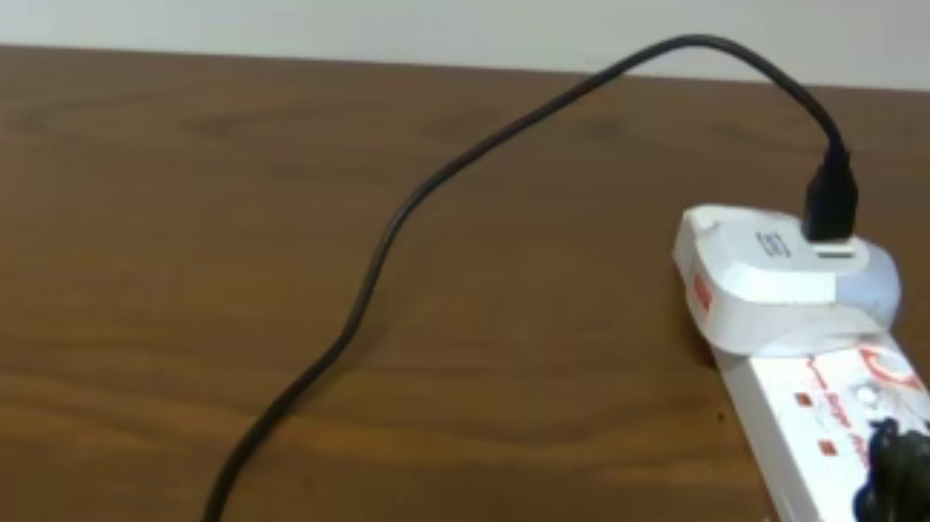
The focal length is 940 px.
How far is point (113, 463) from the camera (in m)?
0.314
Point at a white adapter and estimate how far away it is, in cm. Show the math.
Position in the image: (793, 299)
Endpoints: (749, 444), (916, 373)
Size in the image = sqrt((916 - 749)**2 + (444 - 373)**2) = 181 px
Physical size ~ 6.4 cm
Distance = focal length * physical size / size in the image = 940 * 6.4 / 181 = 33.2 cm
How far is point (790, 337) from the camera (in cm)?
32.7
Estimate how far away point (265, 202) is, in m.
0.459
